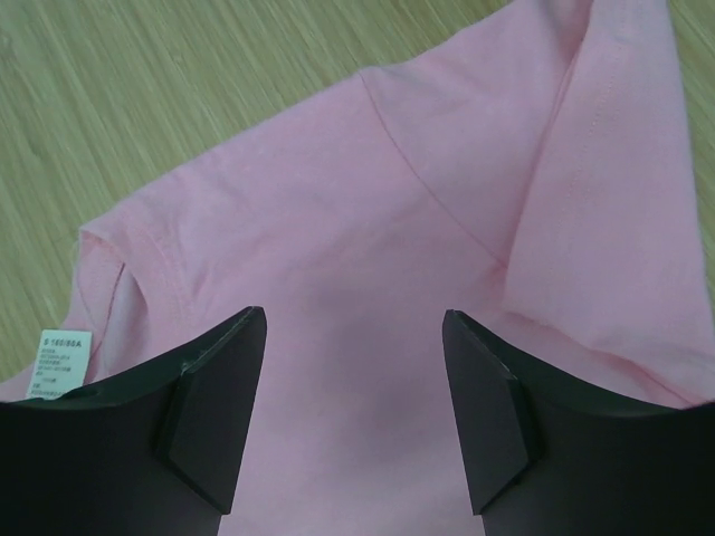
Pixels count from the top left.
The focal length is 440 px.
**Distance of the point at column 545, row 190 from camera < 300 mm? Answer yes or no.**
yes

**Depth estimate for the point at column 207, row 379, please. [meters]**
about 0.095 m

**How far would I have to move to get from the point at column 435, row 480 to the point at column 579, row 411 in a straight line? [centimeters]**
about 14.0 cm

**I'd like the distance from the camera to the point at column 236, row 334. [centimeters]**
about 11.7 cm

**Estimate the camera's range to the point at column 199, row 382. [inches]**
about 3.6 in

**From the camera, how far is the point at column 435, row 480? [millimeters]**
about 183 mm

